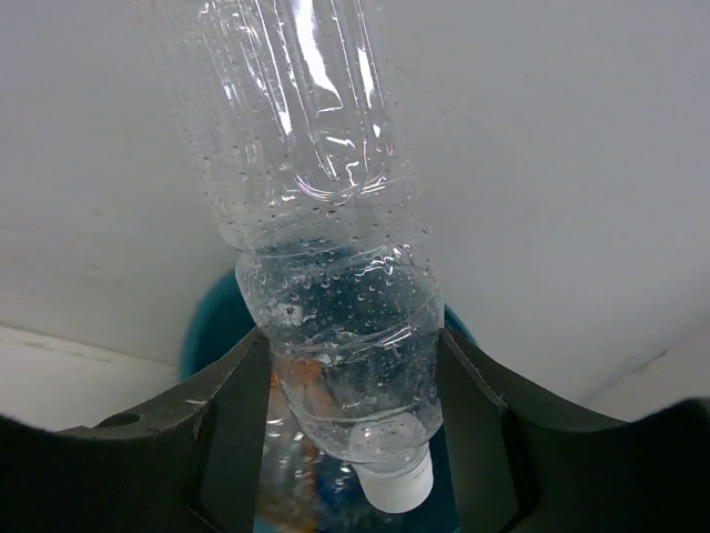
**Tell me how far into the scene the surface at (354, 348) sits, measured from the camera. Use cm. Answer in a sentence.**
Measured from the camera, the surface at (354, 348) is 14.9 centimetres away.

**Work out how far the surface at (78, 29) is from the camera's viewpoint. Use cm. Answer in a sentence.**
The surface at (78, 29) is at a depth of 28.2 centimetres.

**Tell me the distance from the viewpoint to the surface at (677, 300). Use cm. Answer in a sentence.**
The distance between the lens and the surface at (677, 300) is 44.8 centimetres.

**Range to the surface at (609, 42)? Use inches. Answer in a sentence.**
The surface at (609, 42) has a depth from the camera of 10.9 inches.

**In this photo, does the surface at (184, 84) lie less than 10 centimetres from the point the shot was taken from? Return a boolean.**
false

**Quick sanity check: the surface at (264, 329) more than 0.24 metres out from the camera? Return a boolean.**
false

